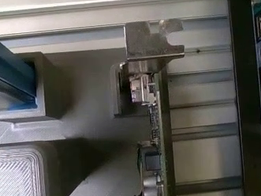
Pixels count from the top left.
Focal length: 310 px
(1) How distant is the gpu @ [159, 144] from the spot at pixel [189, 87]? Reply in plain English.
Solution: The Euclidean distance from the spot at pixel [189, 87] to the gpu @ [159, 144] measures 91 millimeters.
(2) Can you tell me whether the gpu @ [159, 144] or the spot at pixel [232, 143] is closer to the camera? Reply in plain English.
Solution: From the camera's viewpoint, the closer of the gpu @ [159, 144] and the spot at pixel [232, 143] is the gpu @ [159, 144].
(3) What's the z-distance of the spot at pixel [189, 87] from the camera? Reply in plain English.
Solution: The camera is separated from the spot at pixel [189, 87] by 230 millimeters.
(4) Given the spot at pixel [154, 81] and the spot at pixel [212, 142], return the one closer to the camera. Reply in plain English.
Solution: Of the spot at pixel [154, 81] and the spot at pixel [212, 142], the lower depth value goes to the spot at pixel [154, 81].
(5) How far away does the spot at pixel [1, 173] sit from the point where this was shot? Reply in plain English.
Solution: By my estimate, the spot at pixel [1, 173] is 77 millimeters from the camera.
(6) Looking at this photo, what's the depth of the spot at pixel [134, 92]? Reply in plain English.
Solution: The image puts the spot at pixel [134, 92] at a depth of 162 millimeters.
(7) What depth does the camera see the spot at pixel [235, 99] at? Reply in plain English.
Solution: The depth at the spot at pixel [235, 99] is 214 millimeters.
